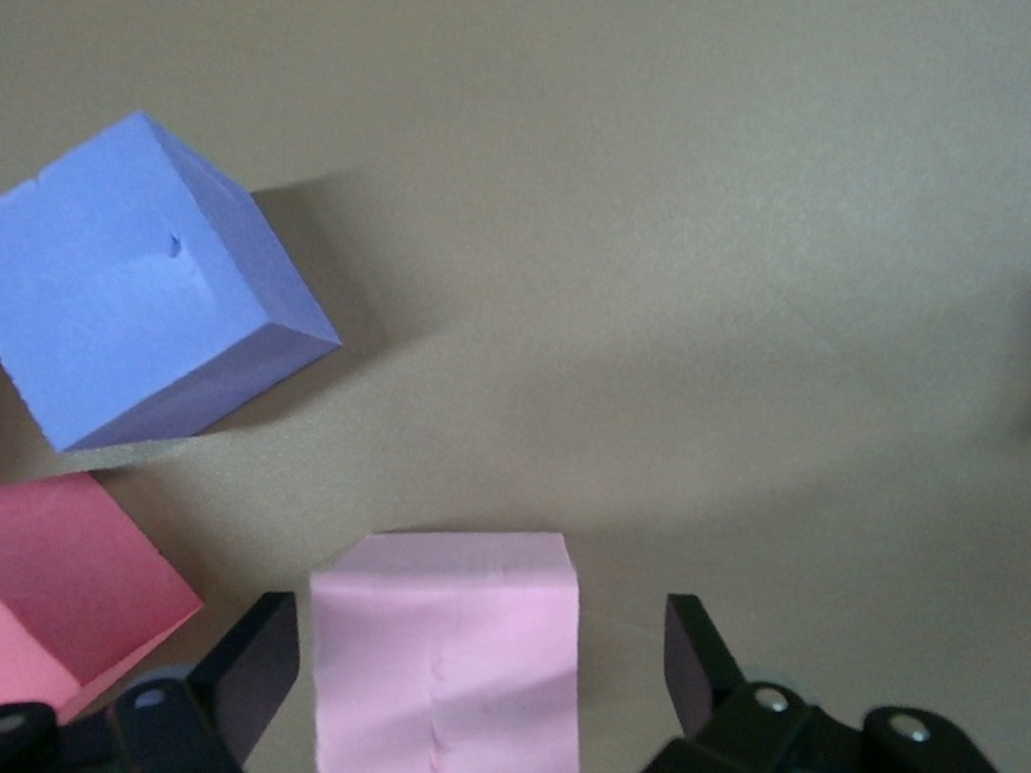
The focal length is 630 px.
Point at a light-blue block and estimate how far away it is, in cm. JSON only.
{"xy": [158, 306], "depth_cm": 14.5}
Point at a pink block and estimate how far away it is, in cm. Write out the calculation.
Position in the image: (445, 632)
Opposite edges: (314, 653), (575, 653)
Span in the image = 575 - 314 = 261 px
Actual span ≈ 6.0 cm
Depth = focal length × actual span / span in the image = 630 × 6.0 / 261 = 14.5 cm
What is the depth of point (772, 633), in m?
0.205
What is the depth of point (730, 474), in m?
0.206
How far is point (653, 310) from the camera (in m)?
0.206
